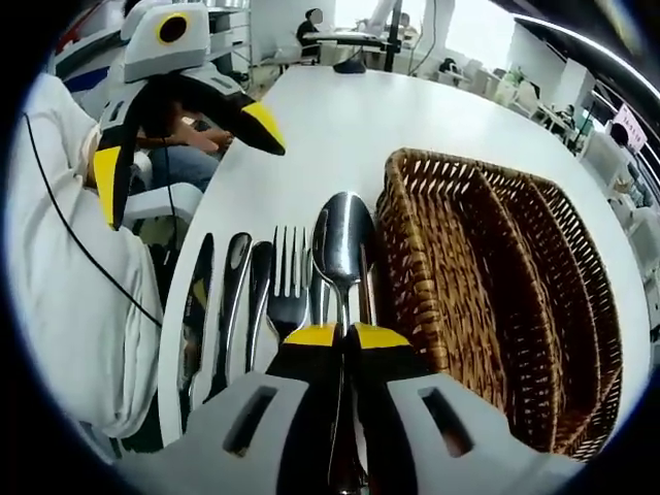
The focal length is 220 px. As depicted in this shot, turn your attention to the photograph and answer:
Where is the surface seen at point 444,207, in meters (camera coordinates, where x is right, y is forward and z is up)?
(0.094, 0.180, 0.022)

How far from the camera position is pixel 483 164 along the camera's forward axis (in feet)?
0.519

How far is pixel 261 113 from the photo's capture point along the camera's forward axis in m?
0.134

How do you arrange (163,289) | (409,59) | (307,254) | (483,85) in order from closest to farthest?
(307,254) < (163,289) < (409,59) < (483,85)

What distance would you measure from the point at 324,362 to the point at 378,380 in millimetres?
22

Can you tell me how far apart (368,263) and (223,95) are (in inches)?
6.53

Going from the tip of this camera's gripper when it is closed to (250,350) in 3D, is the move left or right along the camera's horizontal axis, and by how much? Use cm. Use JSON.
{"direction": "left", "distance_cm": 6.5}

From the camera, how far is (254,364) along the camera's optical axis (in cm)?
10.3

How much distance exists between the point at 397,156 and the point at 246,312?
145 mm

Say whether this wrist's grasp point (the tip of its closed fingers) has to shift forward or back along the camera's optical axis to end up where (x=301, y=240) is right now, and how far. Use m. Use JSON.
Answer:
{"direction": "forward", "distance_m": 0.029}

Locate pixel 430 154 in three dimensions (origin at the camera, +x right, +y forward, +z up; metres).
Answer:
(0.070, 0.153, 0.061)

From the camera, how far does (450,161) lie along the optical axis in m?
0.155

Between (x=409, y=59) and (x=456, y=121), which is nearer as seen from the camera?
(x=456, y=121)

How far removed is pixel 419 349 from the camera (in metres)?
0.083

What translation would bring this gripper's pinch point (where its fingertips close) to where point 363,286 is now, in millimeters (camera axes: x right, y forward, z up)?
(3, 10, 21)

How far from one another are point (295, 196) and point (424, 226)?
11.0 cm

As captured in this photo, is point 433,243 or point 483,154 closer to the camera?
point 433,243

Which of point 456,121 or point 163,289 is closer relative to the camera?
point 163,289

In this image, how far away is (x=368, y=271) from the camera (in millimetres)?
147

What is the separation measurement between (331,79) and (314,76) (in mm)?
51

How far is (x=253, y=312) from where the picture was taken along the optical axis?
12.1 cm

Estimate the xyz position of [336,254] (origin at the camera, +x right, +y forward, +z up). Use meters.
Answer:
(-0.003, 0.146, -0.015)

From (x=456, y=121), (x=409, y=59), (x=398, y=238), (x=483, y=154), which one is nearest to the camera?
(x=398, y=238)

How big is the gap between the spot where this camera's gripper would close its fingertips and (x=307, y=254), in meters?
0.058

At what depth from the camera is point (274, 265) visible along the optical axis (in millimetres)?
141

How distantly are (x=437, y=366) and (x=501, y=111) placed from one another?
81.4cm

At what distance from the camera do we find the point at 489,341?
0.112 metres
